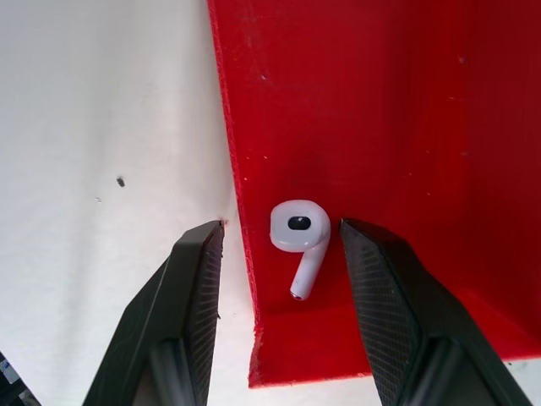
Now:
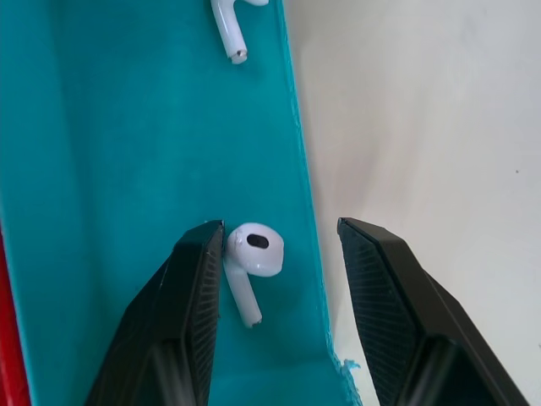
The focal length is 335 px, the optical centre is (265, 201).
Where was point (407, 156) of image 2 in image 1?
out of view
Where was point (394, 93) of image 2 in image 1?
out of view
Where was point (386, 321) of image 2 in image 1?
on the gripper
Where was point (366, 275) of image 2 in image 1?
on the gripper
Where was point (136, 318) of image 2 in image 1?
on the gripper
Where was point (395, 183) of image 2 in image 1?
out of view
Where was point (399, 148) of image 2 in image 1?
out of view
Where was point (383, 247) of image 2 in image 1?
on the gripper
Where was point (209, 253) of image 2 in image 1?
on the gripper
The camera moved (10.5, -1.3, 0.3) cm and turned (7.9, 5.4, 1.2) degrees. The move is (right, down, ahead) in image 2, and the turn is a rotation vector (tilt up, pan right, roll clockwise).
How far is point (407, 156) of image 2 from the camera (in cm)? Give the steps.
Match in image 1: out of view, so can't triangulate
Depth ≈ 13.0 cm
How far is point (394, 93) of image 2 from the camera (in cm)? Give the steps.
Match in image 1: out of view, so can't triangulate
Depth ≈ 13.0 cm
